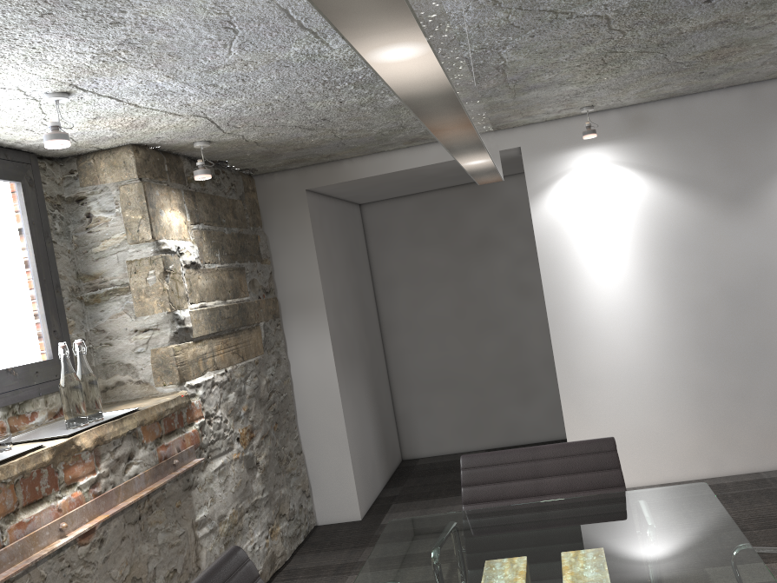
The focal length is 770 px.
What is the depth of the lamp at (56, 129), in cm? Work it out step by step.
Edge pixels: (56, 91), (57, 149)
Real size ≈ 18.2 cm
Apparent size = √((57 - 56)² + (149 - 91)²) = 58 px
Distance = focal length · real size / apparent size = 770 · 18.2 / 58 = 241.6 cm
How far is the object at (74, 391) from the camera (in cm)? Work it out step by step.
Edge pixels: (63, 341), (77, 429)
Real size ≈ 30.9 cm
Apparent size = √((77 - 63)² + (429 - 341)²) = 89 px
Distance = focal length · real size / apparent size = 770 · 30.9 / 89 = 267.3 cm
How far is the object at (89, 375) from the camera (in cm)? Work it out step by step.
Edge pixels: (77, 338), (97, 419)
Real size ≈ 29.9 cm
Apparent size = √((97 - 77)² + (419 - 338)²) = 83 px
Distance = focal length · real size / apparent size = 770 · 29.9 / 83 = 277.4 cm
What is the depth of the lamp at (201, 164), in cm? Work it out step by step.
Edge pixels: (202, 140), (202, 181)
Real size ≈ 18.2 cm
Apparent size = 181 - 140 = 41 px
Distance = focal length · real size / apparent size = 770 · 18.2 / 41 = 341.8 cm
